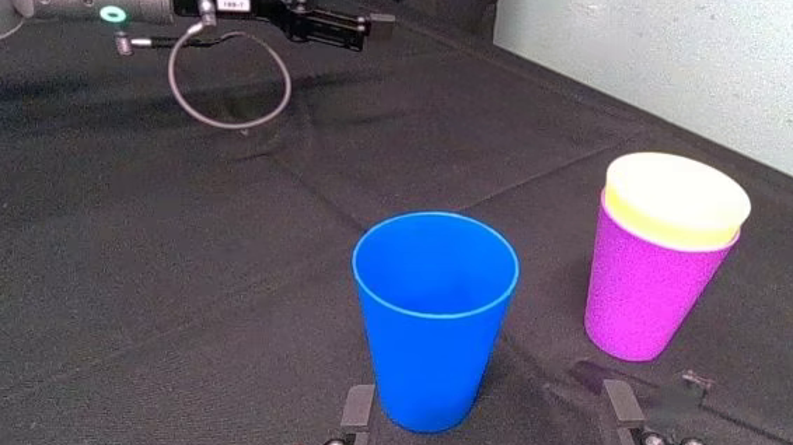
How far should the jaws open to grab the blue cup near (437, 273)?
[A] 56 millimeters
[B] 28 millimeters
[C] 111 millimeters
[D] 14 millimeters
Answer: A
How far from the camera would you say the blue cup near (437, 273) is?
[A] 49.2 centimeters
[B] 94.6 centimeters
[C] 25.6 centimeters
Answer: C
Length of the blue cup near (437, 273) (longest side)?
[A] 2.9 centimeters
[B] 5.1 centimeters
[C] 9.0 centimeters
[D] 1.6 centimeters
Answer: C
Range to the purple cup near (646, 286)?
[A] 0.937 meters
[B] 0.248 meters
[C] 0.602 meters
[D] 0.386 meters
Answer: B
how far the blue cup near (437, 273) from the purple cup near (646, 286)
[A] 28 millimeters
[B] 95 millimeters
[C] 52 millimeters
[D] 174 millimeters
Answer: B
